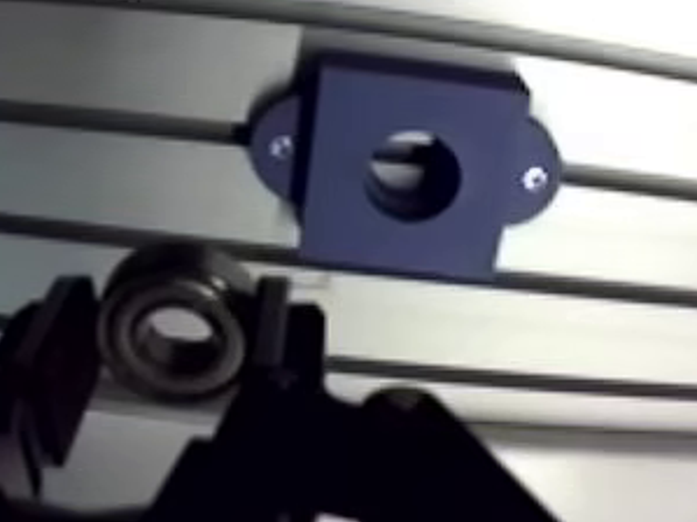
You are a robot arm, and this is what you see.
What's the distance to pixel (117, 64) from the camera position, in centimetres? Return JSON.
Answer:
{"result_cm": 32.5}
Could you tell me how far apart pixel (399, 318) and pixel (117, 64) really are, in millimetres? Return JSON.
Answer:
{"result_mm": 155}
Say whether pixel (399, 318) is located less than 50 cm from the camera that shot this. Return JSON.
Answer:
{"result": true}
